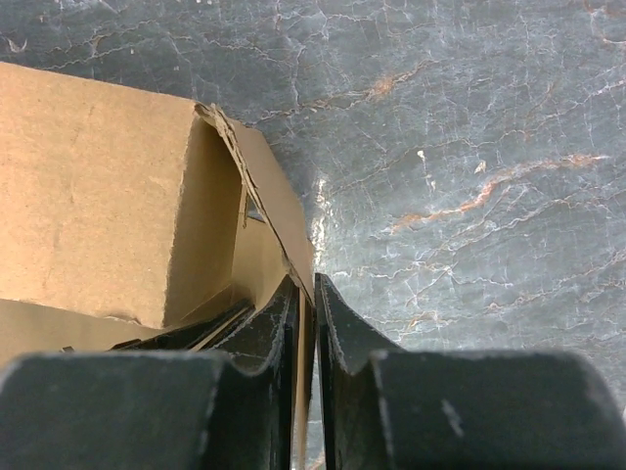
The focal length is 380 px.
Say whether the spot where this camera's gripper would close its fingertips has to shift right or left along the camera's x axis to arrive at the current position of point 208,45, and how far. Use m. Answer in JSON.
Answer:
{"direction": "left", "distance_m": 0.067}

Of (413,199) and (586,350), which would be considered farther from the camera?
(586,350)

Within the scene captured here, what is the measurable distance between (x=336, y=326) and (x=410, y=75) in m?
0.230

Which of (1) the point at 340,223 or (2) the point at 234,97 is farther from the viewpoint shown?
(1) the point at 340,223

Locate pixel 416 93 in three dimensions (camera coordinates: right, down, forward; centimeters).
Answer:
(7.5, -10.1, 27.2)

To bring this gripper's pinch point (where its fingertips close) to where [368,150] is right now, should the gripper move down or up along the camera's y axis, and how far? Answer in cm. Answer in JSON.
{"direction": "up", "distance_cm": 8.1}

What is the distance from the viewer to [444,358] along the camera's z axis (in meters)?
0.034

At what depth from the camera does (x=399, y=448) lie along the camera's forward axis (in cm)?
3.5

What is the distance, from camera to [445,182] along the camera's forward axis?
0.289 metres

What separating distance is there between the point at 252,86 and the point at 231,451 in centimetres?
25.4

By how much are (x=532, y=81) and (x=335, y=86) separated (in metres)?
0.144

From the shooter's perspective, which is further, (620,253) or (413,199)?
(620,253)

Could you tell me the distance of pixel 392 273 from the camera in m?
0.306

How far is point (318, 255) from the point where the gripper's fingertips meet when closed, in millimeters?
149

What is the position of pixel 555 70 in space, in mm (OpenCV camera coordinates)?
(176, -119, 274)

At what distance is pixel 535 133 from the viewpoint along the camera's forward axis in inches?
11.19

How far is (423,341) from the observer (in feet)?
1.059

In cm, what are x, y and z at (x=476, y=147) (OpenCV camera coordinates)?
(12.4, -6.6, 28.4)

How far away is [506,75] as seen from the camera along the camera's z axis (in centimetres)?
27.2

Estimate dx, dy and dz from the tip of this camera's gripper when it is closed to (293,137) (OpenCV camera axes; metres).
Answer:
(-0.010, -0.088, 0.125)

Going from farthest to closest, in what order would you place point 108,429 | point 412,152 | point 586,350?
point 586,350, point 412,152, point 108,429

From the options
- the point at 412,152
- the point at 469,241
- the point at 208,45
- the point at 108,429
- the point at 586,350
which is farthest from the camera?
the point at 586,350

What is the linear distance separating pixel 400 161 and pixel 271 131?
3.82 inches

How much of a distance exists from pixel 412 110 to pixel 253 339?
9.32 inches

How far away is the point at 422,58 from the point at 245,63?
122 millimetres

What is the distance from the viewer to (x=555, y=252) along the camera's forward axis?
1.016 feet

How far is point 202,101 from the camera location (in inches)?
10.39
